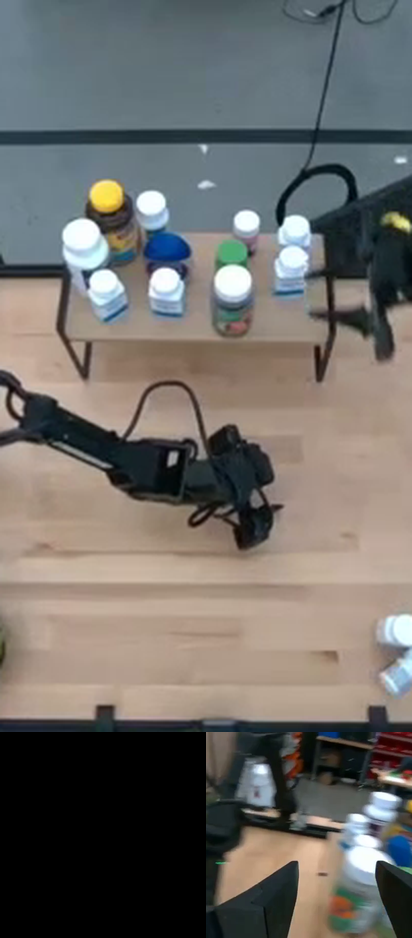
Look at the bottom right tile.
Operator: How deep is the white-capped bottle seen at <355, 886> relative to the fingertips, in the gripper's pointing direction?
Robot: approximately 81 mm
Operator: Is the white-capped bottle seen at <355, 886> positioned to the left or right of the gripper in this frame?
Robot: right
